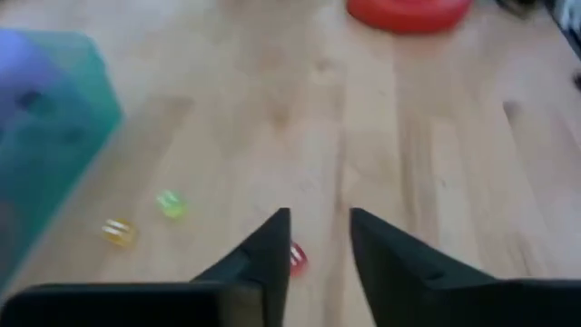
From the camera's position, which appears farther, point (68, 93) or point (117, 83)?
point (117, 83)

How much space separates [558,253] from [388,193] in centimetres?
10.8

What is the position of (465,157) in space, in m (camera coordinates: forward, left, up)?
(0.229, -0.135, 0.007)

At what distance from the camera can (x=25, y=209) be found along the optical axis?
19.1cm

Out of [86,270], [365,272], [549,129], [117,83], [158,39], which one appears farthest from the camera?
[158,39]

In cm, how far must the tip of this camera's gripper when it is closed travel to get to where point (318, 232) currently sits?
9.0

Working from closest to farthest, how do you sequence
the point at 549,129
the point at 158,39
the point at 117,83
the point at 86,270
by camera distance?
the point at 86,270 → the point at 549,129 → the point at 117,83 → the point at 158,39

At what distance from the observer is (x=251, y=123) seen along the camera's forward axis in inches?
10.07

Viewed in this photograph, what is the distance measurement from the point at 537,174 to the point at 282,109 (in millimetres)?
207

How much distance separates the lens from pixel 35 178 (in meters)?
0.195

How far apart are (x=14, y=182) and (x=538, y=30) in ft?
1.652

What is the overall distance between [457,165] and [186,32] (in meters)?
0.321

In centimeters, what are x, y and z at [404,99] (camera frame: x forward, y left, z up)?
(26.9, -10.2, 6.2)

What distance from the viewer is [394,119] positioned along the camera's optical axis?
25.4 cm

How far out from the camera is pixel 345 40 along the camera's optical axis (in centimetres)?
32.7

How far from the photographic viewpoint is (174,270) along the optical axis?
18.4 centimetres

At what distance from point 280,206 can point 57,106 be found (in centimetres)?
16.8

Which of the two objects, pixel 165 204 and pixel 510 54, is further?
pixel 510 54

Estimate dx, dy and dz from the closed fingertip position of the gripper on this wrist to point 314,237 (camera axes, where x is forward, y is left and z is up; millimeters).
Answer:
(84, -4, -28)

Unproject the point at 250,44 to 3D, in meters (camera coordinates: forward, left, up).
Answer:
(0.326, 0.048, 0.136)

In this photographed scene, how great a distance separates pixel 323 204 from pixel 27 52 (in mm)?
223

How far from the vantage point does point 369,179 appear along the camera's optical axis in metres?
0.219

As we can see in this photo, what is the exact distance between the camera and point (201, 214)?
0.206 metres

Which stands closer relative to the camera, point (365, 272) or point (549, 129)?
point (365, 272)

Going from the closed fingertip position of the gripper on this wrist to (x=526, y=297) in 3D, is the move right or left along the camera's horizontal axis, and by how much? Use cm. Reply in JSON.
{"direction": "right", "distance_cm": 1.8}

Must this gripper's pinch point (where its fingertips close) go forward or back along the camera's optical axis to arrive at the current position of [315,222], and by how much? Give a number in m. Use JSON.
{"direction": "forward", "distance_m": 0.091}

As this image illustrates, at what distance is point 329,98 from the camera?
27.2 centimetres
